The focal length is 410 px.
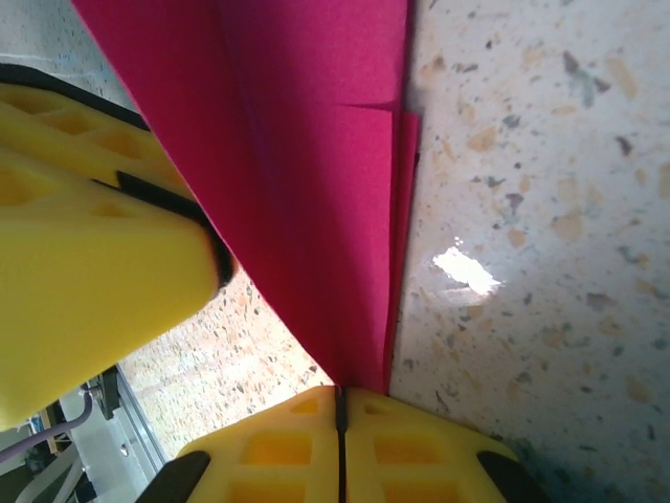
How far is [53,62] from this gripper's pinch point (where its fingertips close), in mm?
256

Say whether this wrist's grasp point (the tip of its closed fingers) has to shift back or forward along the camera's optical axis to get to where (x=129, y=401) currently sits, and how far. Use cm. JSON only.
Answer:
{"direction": "forward", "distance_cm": 20.4}

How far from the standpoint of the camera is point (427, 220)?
0.068 meters

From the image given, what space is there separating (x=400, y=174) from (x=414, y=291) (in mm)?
21

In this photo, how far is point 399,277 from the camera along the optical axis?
0.075 metres

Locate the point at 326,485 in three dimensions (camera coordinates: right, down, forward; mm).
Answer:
(-1, 31, 55)

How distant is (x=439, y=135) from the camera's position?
6.3 centimetres

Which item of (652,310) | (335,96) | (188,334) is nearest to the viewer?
(652,310)

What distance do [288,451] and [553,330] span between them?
0.048 meters

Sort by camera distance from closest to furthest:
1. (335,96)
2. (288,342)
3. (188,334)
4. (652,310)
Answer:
(652,310) → (335,96) → (288,342) → (188,334)

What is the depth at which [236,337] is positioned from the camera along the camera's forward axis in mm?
133

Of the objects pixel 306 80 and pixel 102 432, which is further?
pixel 102 432

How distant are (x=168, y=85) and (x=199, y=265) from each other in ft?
0.099

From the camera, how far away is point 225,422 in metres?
0.159

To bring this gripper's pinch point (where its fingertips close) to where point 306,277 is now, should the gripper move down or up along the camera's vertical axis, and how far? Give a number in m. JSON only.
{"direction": "up", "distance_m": 0.030}

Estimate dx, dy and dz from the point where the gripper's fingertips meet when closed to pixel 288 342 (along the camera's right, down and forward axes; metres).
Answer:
(-0.014, -0.011, 0.017)

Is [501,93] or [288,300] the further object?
[288,300]

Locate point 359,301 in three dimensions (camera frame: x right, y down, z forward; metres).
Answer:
(0.004, 0.009, 0.079)

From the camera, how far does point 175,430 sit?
21.6cm

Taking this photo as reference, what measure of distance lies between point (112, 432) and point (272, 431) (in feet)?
1.237

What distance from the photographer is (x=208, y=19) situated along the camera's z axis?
0.240 ft

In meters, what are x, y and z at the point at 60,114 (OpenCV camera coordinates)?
(-0.057, -0.029, 0.083)

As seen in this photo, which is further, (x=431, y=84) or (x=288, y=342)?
(x=288, y=342)

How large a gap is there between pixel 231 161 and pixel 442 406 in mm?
59

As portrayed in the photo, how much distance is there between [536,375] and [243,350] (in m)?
0.094

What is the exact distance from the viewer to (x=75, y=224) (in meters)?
0.056

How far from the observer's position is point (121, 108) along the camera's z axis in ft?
0.314
